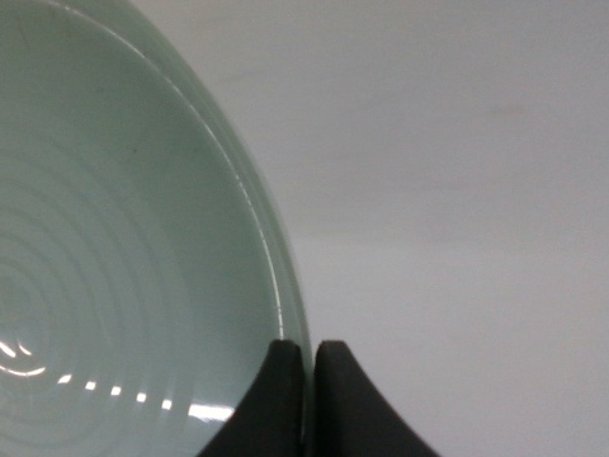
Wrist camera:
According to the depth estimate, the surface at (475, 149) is 25cm from the camera.
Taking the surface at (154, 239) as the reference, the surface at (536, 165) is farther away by 11cm.
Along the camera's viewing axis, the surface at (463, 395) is 25cm out.
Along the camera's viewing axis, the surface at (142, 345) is 14cm out.
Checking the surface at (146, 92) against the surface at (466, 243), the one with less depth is the surface at (146, 92).
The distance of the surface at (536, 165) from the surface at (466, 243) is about 4cm.
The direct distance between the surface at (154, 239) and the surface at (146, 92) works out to 3cm.
